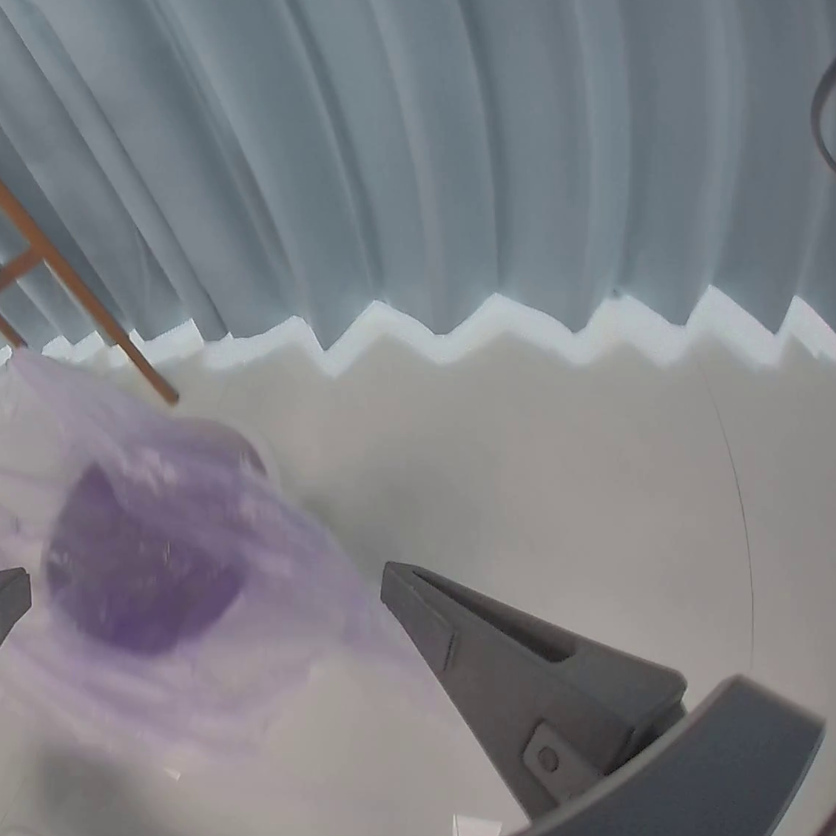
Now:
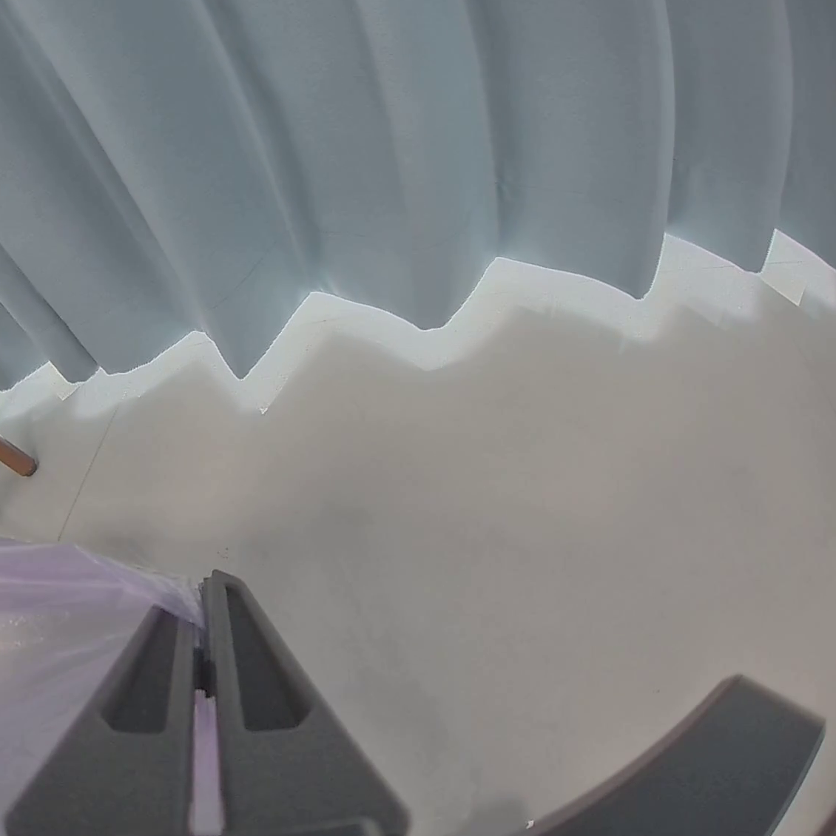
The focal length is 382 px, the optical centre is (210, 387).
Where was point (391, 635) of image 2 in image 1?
[393, 487]
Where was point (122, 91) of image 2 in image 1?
[286, 189]
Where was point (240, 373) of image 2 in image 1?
[324, 349]
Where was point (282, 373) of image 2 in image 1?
[350, 351]
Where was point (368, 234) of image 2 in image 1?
[410, 277]
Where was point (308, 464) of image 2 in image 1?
[360, 403]
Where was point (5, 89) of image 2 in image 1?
[202, 157]
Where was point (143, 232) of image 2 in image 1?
[273, 253]
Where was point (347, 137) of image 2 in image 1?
[403, 226]
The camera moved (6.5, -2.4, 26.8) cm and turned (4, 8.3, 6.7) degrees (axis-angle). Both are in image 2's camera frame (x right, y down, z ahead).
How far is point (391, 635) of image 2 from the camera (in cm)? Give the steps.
Match in image 1: (393, 487)
Lens distortion: too large to triangulate
Depth ≈ 20.5 cm
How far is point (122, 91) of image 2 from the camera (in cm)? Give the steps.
Match in image 1: (286, 189)
Lens distortion: too large to triangulate
Depth ≈ 22.9 cm
